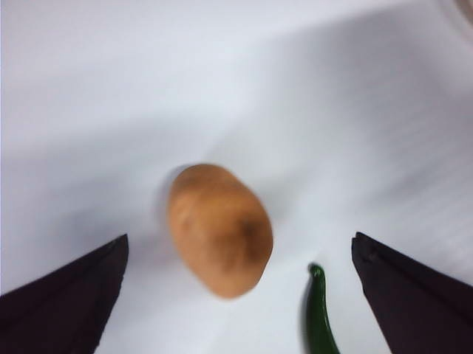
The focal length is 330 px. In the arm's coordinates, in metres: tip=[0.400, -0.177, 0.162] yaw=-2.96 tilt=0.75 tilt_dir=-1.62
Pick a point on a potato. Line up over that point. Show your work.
Potato: at (220, 229)
Going straight down, the gripper lands at: (217, 265)
Error right in the image ≈ 0.001 m
Error up in the image ≈ 0.020 m
Image right, in the arm's axes = (cos(yaw), sin(yaw)) = (cos(-2.96), sin(-2.96)) = (-0.984, -0.181)
Image up, in the arm's axes = (-sin(yaw), cos(yaw)) = (0.181, -0.984)
Move = error right × image right + error up × image up = 0.001 × (-0.984, -0.181) + 0.020 × (0.181, -0.984) = (0.003, -0.020) m
Goal = tip + move = (0.400, -0.177) + (0.003, -0.020) = (0.403, -0.197) m
Distance to move = √(0.003² + (-0.020)²) = 0.02022 m
Lined up already (within 0.02 m)? 0.02022 ≥ 0.02, so no
